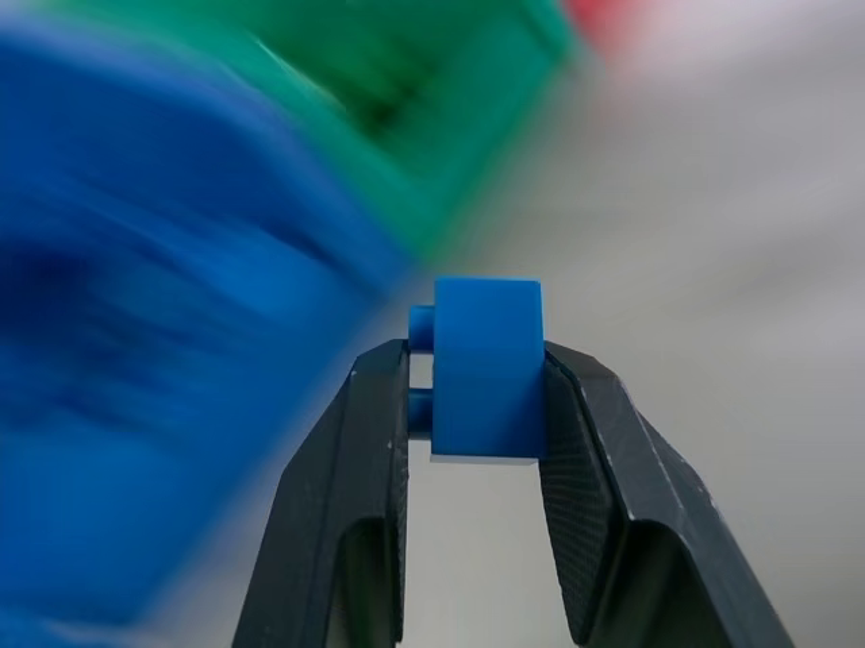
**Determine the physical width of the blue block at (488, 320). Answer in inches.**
0.7 inches

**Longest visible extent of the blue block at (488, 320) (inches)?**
1.1 inches

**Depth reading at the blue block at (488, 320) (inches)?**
3.4 inches

